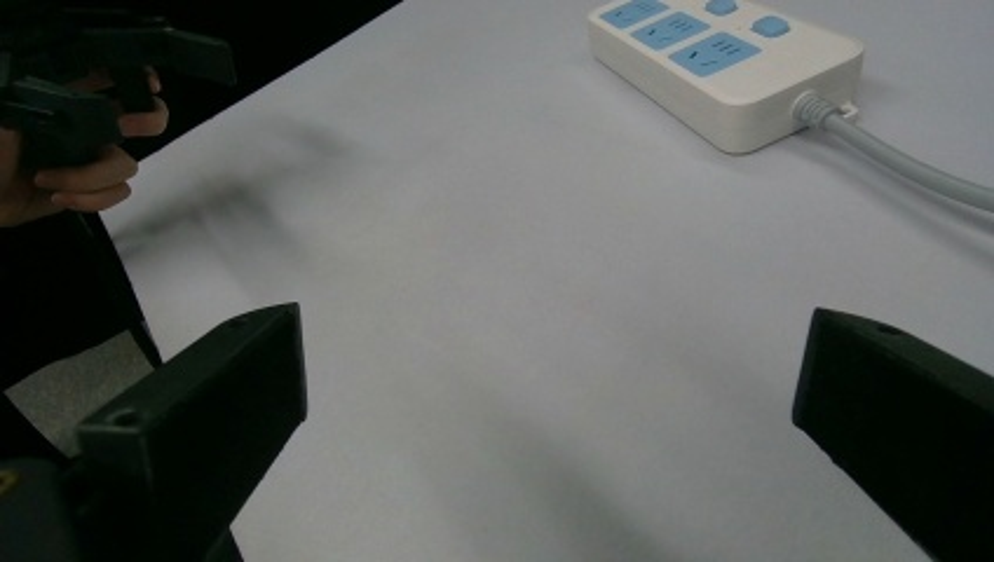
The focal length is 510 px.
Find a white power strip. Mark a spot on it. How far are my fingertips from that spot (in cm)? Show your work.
Where the fingertips would meet: at (536, 310), depth: about 11.2 cm
White power strip: at (725, 59), depth: about 25.2 cm
Forward = object depth - fingertip depth = 25.2 - 11.2 = 14.0 cm
Right of the fingertips: about 10.5 cm
Down from the fingertips: about -11.6 cm
Total distance = sqrt(forward^2 + right^2 + down^2) = sqrt(14.0^2 + 10.5^2 + (-11.6)^2) = 21.0 cm
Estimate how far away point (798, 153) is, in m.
0.234
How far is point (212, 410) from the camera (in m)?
0.067
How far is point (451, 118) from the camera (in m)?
0.364
